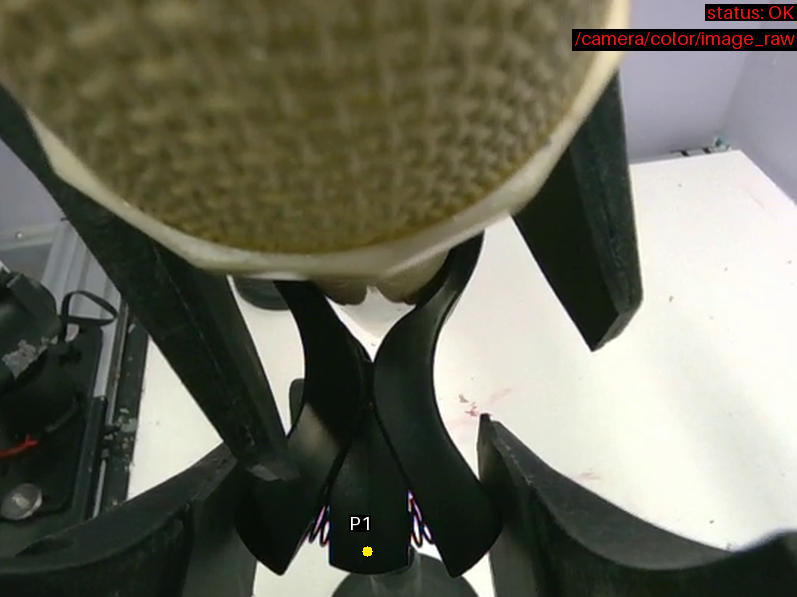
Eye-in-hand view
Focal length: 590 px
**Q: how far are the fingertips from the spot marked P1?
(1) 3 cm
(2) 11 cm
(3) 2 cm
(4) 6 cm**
1

